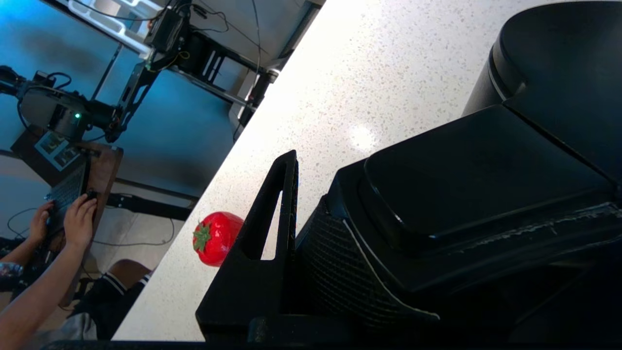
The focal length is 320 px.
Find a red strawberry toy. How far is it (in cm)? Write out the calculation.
Position in the image: (216, 238)
Edge pixels: (201, 261), (226, 211)
Size in pixels = √((226 - 201)² + (261 - 211)²) = 56 px
Physical size ≈ 7.4 cm
Distance from the camera = focal length · physical size / size in pixels = 320 · 7.4 / 56 = 42.3 cm
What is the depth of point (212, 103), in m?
1.737
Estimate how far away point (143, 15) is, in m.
1.022
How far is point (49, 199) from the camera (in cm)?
134.7
